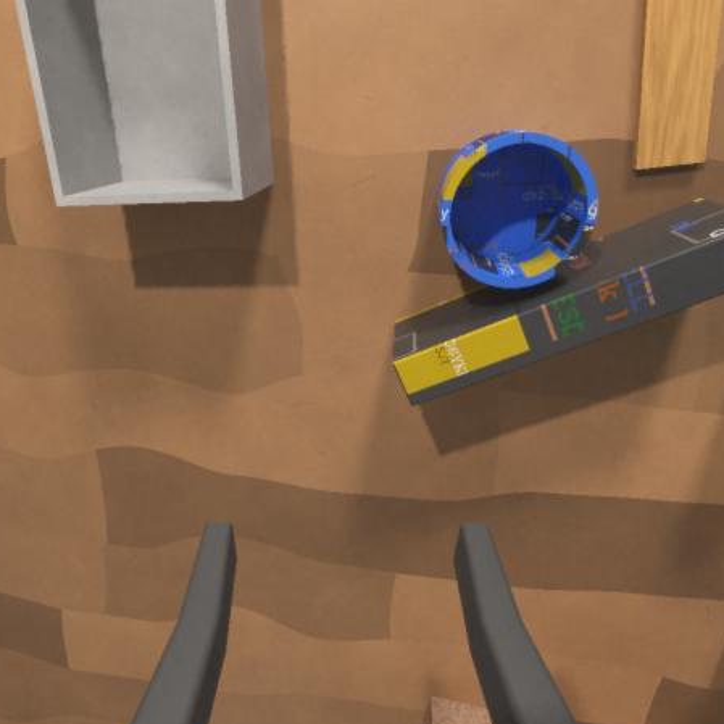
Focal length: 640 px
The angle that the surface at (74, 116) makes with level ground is 90°.
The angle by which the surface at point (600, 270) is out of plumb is 0°.
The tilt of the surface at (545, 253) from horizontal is 89°.
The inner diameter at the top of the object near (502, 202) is 4.7 centimetres.
